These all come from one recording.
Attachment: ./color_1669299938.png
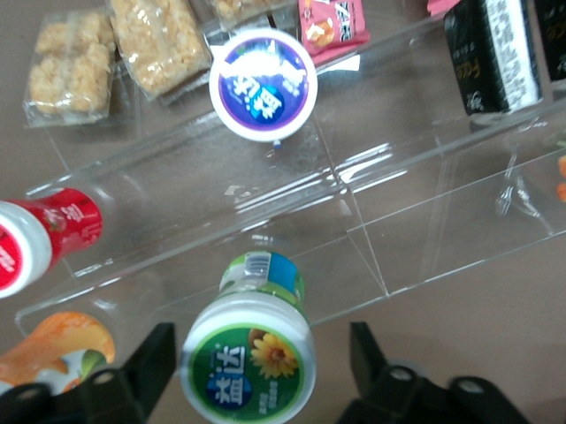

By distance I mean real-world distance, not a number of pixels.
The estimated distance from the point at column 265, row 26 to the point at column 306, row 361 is 27.8 centimeters.
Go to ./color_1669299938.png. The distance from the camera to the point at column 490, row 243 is 35.8 centimeters.
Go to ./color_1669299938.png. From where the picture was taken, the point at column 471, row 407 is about 8.5 centimeters away.
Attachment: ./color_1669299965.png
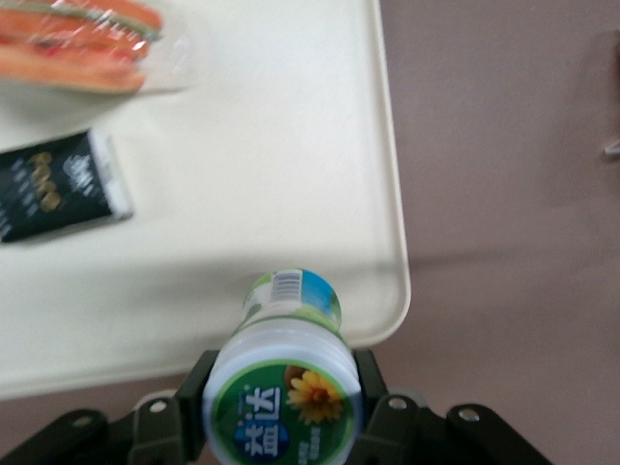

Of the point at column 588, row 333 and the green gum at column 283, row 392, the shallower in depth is the green gum at column 283, row 392.
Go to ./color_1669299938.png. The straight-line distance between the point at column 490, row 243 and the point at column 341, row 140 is 19.2 centimeters.
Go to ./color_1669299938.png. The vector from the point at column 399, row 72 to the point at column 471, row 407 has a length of 31.2 centimeters.
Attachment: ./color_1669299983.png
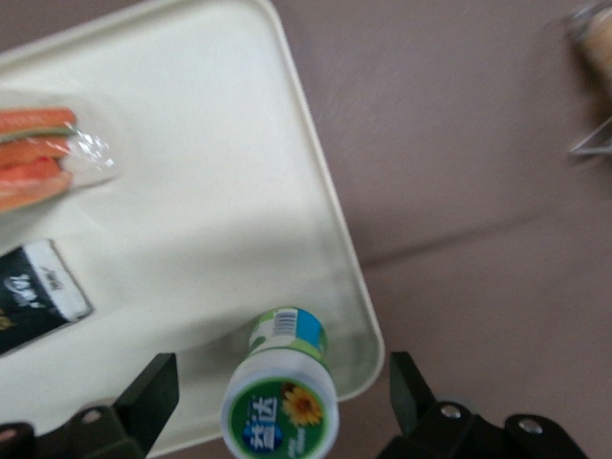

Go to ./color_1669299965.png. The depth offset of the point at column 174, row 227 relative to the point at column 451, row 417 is 16.4 centimeters.
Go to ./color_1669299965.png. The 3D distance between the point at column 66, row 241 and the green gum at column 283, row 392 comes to 21.4 centimeters.
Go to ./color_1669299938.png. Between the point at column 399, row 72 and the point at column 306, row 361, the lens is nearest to the point at column 306, row 361.
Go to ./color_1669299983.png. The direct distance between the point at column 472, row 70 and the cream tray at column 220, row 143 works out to 15.4 centimeters.
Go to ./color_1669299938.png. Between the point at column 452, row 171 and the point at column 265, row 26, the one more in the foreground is the point at column 265, row 26.
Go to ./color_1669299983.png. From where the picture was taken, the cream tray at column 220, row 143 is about 21.9 centimeters away.
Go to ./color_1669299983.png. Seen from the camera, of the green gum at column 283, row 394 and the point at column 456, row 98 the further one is the point at column 456, row 98.
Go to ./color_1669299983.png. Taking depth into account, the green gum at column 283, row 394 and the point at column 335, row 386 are 9.1 centimeters apart.
